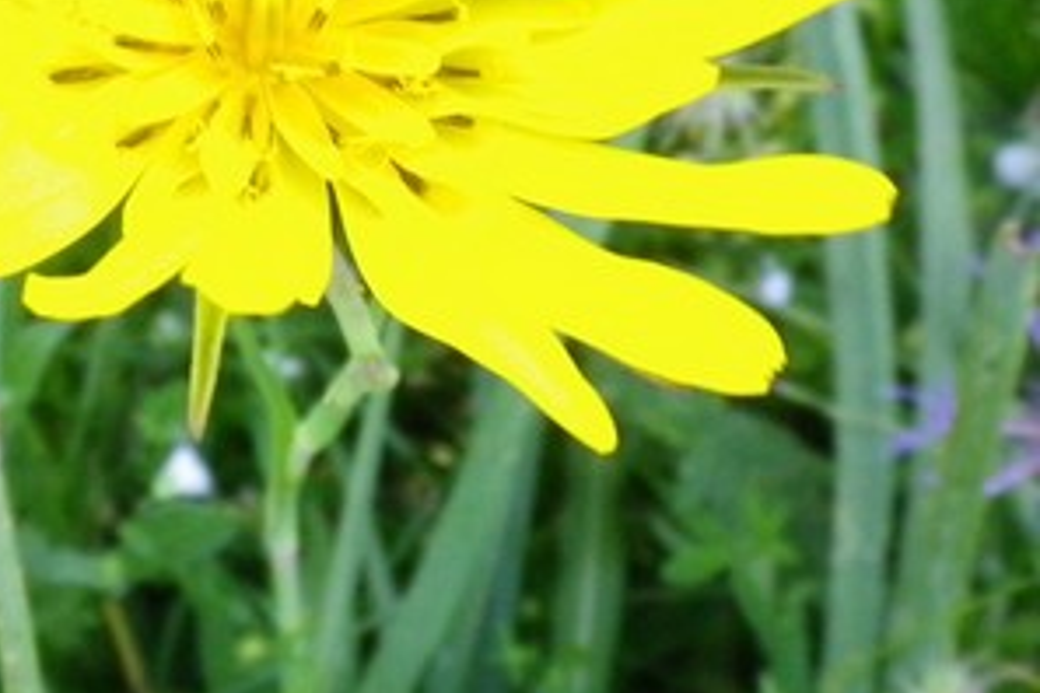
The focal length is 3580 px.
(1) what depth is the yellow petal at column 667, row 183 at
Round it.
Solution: 0.16 metres
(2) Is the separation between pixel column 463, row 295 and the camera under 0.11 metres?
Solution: no
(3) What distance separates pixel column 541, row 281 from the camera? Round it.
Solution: 0.16 metres
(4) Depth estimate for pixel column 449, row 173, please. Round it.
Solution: 0.16 metres
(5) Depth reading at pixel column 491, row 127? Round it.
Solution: 0.16 metres
